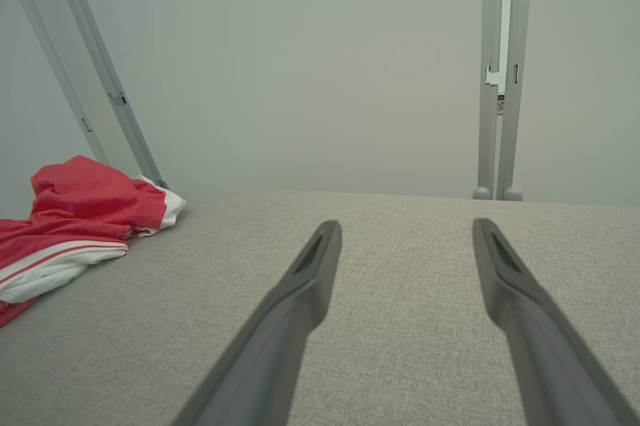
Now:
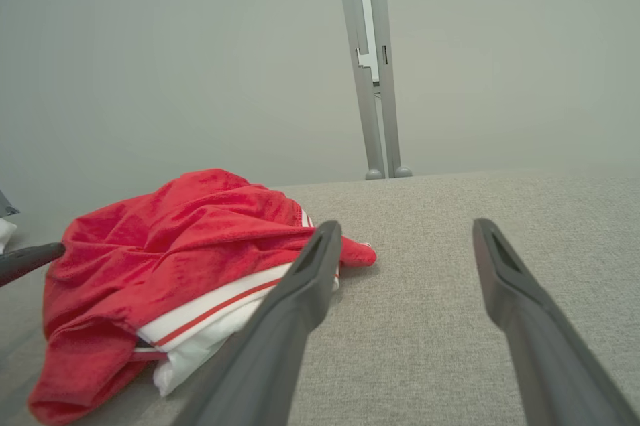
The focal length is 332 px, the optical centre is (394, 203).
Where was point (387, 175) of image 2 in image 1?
[493, 194]
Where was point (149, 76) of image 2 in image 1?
[290, 79]
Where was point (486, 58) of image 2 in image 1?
[628, 85]
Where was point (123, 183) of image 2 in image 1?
[251, 171]
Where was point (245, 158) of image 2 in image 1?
[360, 162]
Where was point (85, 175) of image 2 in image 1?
[222, 160]
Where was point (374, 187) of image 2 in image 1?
[506, 212]
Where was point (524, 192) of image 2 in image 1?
out of view
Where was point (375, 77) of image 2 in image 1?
[501, 95]
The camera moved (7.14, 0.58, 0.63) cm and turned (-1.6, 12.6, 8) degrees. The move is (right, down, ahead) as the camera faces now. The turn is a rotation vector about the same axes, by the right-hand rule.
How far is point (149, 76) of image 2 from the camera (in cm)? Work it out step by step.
Same point in image 1: (290, 79)
Lens distortion: too large to triangulate
Depth ≈ 66.5 cm
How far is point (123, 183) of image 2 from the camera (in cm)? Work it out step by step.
Same point in image 1: (251, 171)
Lens distortion: too large to triangulate
Depth ≈ 78.5 cm
